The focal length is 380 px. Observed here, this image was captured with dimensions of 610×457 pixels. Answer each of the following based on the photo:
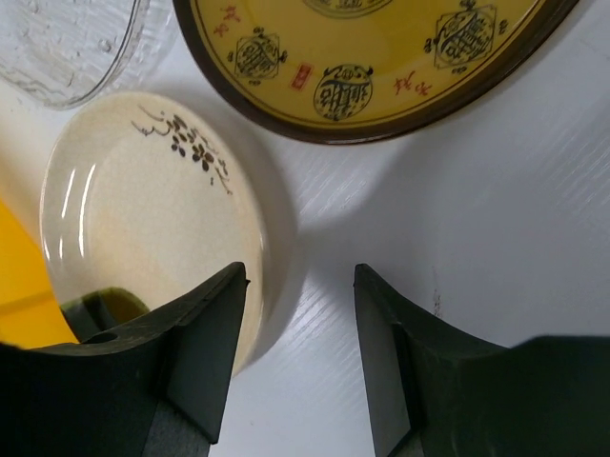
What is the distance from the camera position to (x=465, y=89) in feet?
0.38

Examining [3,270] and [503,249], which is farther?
[3,270]

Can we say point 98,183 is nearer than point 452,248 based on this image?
No

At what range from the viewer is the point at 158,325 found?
85mm

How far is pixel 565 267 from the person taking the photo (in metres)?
0.12

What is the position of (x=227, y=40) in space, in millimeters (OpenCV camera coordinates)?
(-35, -76, 152)

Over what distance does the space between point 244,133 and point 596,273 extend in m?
0.14

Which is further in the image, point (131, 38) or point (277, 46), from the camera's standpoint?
point (131, 38)

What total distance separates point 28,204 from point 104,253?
76 millimetres

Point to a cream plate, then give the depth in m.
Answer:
(152, 219), 0.196 m

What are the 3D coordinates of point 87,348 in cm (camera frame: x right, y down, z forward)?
(-4.0, 2.2, 6.5)

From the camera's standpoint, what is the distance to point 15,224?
0.814 feet

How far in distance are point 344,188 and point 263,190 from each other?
3.8 cm

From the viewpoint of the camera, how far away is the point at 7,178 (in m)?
0.25

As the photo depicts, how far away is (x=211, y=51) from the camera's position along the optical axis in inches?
5.94

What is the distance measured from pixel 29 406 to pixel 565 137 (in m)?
0.14

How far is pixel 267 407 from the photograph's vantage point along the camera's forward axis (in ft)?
0.59

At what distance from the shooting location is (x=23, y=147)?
0.774 feet
